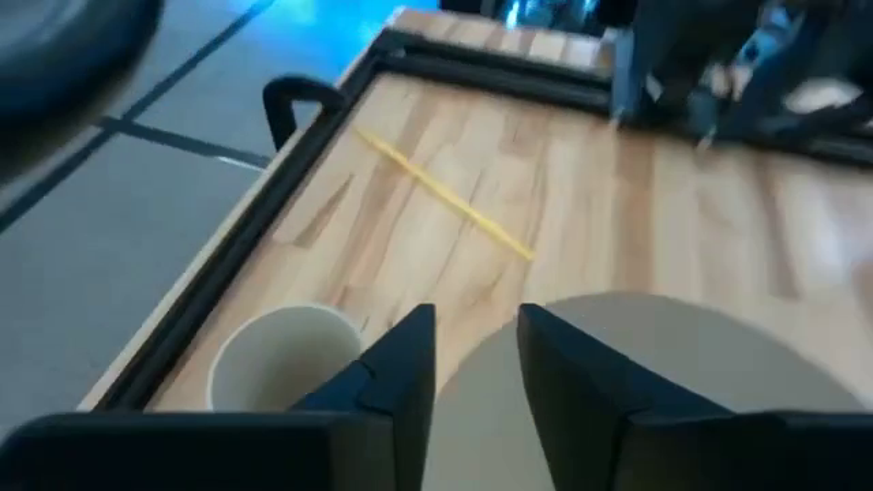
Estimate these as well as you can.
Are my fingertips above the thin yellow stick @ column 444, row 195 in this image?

No.

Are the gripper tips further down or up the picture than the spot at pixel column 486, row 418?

The gripper tips are further up in the picture.

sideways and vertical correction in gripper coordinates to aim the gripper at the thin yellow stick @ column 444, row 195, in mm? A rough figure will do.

Move the gripper 7 mm left and 49 mm down.

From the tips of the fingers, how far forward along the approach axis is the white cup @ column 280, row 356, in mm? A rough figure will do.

That'd be 129 mm.

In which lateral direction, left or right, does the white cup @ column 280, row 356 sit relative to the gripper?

I'm going with left.

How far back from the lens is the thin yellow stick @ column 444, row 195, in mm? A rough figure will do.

Depth: 460 mm.

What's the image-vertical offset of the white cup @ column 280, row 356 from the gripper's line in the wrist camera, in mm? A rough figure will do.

Move 95 mm down.

